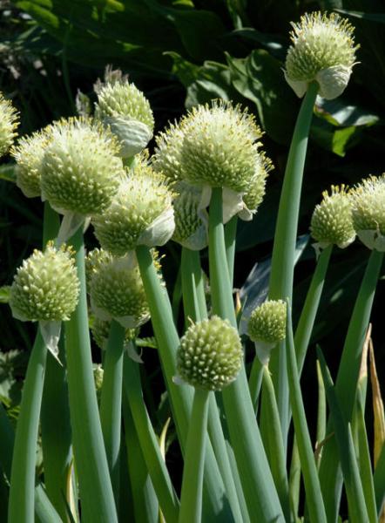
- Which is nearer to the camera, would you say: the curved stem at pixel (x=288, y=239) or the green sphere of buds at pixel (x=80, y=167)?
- the green sphere of buds
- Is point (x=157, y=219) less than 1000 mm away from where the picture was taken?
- yes
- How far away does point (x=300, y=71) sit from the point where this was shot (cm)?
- roughly 88 cm
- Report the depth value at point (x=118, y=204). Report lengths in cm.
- roughly 77 cm
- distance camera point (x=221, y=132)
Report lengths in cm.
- roughly 80 cm
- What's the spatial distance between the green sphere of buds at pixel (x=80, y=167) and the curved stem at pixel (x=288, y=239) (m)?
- roughly 0.19 m
